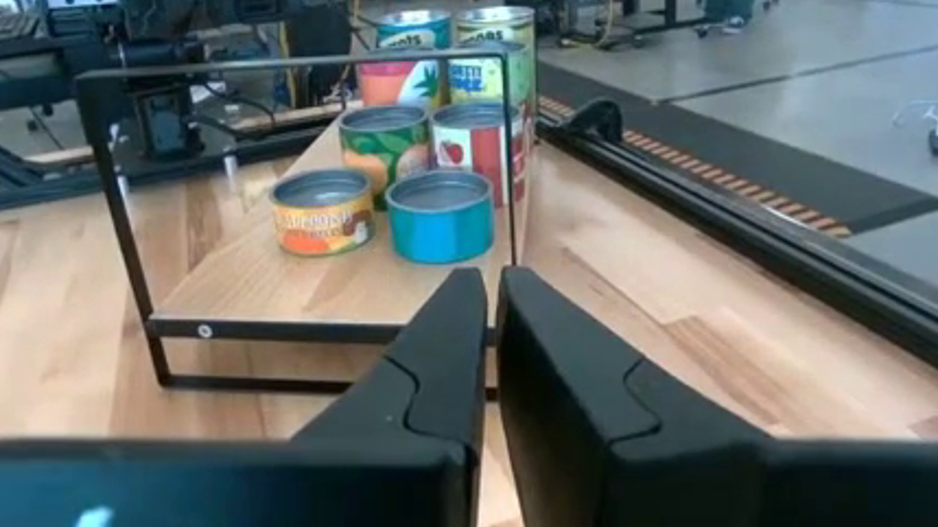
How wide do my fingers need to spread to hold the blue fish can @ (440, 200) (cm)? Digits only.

6.1

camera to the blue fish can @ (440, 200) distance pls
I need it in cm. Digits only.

43.1

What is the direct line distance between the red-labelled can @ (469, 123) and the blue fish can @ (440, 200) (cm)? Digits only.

6.7

